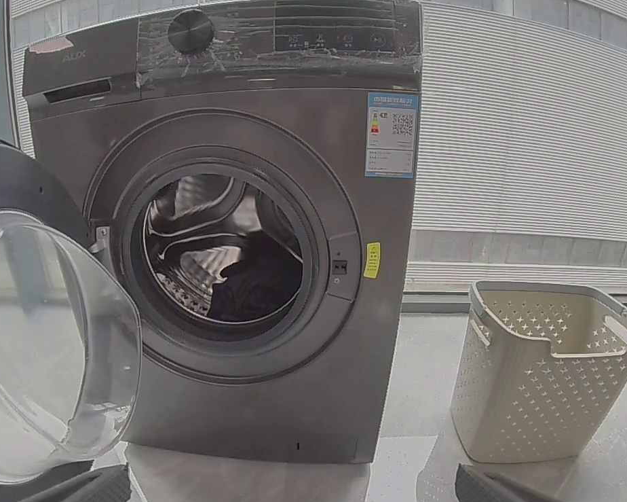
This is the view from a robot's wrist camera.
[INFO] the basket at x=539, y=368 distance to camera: 572 mm
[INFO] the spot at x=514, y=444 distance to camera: 642 mm
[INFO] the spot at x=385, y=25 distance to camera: 407 mm
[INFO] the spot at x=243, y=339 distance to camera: 580 mm
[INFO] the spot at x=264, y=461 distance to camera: 677 mm
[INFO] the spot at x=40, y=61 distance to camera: 411 mm
